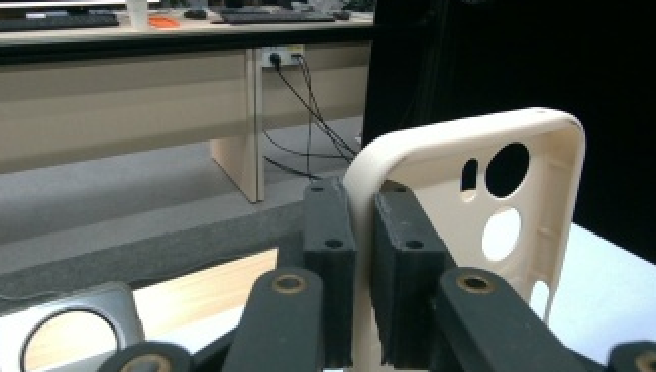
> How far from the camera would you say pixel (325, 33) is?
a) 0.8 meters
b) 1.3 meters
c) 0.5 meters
b)
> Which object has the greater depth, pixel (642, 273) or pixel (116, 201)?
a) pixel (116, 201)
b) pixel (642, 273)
a)
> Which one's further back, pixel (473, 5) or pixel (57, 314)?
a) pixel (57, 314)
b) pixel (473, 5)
b)
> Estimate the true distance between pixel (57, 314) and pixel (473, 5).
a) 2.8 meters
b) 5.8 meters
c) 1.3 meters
c)
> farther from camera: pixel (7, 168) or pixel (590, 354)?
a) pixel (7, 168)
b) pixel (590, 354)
a)
